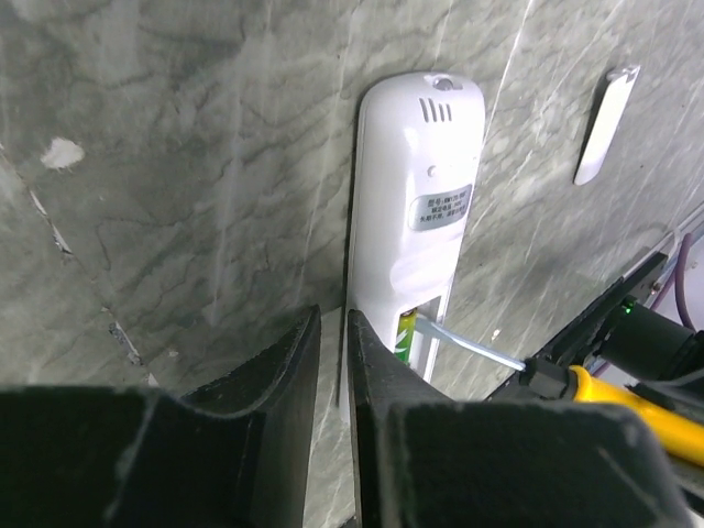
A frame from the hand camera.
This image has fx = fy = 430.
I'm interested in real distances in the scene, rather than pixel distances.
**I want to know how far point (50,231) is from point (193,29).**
51 millimetres

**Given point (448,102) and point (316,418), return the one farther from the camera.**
point (316,418)

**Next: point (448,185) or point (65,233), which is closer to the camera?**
point (65,233)

